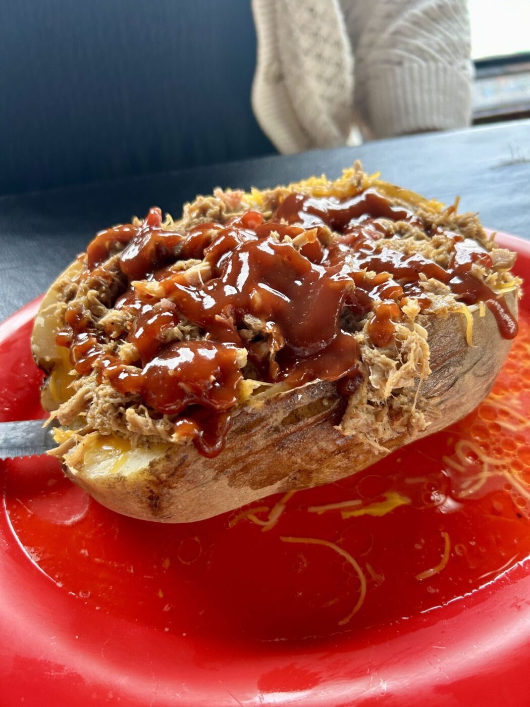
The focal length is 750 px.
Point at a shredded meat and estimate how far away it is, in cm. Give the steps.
Position in the image: (377, 364)
Endpoints: (77, 378), (515, 279)
Size in the image = sqrt((515 - 77)^2 + (378 - 279)^2) = 449 px
True size: about 12.5 cm
Distance from the camera = focal length * true size / size in the image = 750 * 12.5 / 449 = 20.9 cm
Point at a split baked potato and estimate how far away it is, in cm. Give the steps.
Position in the image: (268, 344)
Endpoints: (42, 404), (512, 276)
Size in the image = sqrt((512 - 42)^2 + (404 - 276)^2) = 487 px
True size: about 13.4 cm
Distance from the camera = focal length * true size / size in the image = 750 * 13.4 / 487 = 20.6 cm
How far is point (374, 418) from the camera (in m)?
0.205
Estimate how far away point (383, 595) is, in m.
0.202
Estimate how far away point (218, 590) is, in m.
0.207
